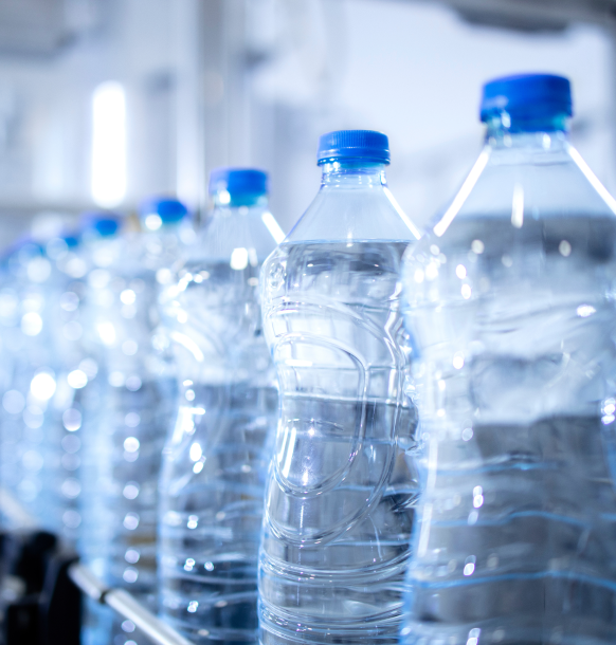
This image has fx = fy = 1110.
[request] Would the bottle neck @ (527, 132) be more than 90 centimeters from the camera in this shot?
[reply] No
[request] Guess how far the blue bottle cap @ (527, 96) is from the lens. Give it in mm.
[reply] 374 millimeters
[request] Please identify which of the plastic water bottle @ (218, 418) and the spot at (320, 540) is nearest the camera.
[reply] The spot at (320, 540)
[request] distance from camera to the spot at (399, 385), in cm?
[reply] 45.4 centimeters
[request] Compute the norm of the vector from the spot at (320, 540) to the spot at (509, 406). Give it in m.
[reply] 0.095 meters
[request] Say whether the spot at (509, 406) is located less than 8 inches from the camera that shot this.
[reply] No
